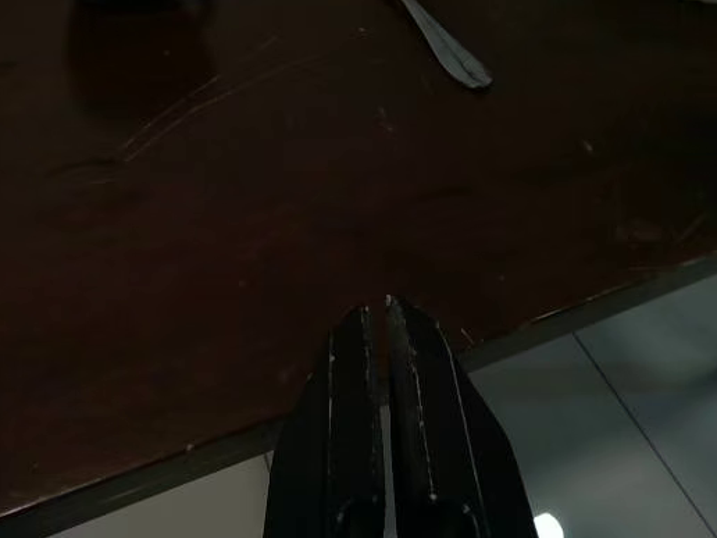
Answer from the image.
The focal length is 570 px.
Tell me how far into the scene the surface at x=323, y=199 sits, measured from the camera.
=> I'd estimate 233 mm.
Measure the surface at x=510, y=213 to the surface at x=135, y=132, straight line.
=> Estimated: 166 mm.
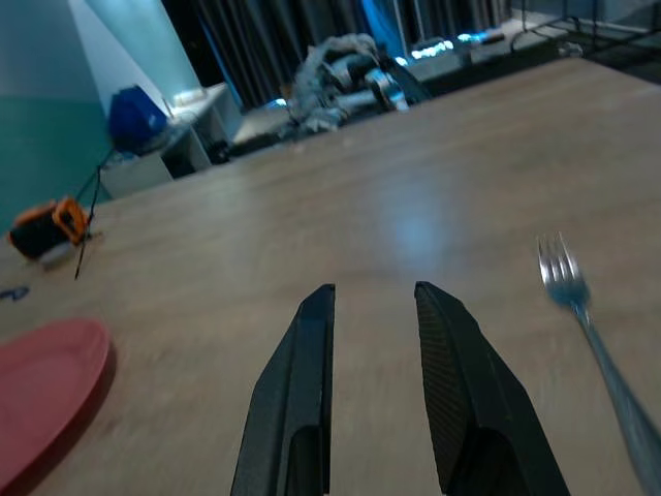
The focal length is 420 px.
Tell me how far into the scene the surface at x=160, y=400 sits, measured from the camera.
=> I'd estimate 285 mm.
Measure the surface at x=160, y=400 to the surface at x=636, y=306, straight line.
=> Estimated: 294 mm.
